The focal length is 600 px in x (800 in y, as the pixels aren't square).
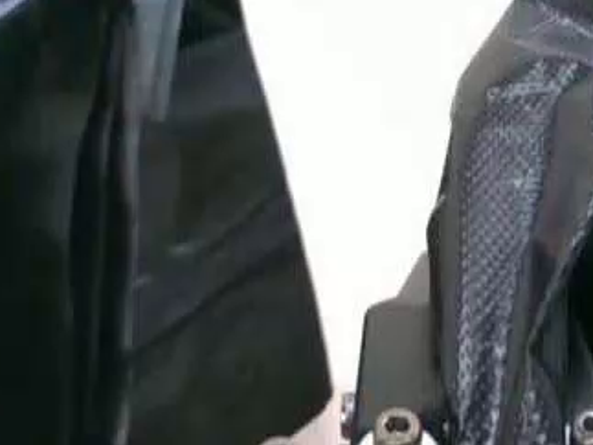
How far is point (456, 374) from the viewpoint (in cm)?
9.0

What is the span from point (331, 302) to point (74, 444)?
29.5cm

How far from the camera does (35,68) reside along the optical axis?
0.31 meters

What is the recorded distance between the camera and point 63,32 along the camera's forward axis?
0.32 meters

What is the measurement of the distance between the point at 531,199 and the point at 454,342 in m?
0.02

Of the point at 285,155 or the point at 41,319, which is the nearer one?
the point at 41,319

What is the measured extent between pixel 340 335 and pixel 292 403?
0.377 feet

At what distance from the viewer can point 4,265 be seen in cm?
30.8

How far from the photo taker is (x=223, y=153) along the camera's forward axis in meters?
0.45

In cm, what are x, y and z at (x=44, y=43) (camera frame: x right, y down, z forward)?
(-11.5, -6.1, 31.0)

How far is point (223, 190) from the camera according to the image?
1.463ft

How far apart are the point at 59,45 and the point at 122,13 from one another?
37mm

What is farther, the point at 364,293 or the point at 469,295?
the point at 364,293

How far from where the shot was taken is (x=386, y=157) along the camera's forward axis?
65.5 cm

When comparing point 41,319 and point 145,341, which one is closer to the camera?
point 41,319

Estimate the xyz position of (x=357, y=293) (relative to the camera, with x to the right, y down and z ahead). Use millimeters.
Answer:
(62, 54, 601)

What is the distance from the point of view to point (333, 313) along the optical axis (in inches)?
22.84

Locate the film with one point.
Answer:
[509,381]
